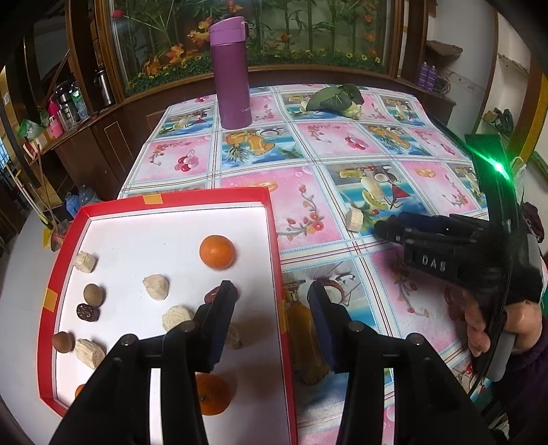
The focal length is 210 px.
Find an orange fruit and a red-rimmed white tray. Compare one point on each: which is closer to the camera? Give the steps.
Orange fruit: pixel (218, 252), depth ≈ 17.2 cm
Red-rimmed white tray: pixel (139, 237), depth ≈ 20.6 cm
Depths: 17.2 < 20.6
Closer to the camera: orange fruit
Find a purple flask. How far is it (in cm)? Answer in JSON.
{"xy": [235, 70], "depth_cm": 27.9}
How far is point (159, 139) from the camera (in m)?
0.352
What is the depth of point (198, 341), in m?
0.074
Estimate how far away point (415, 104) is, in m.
0.459
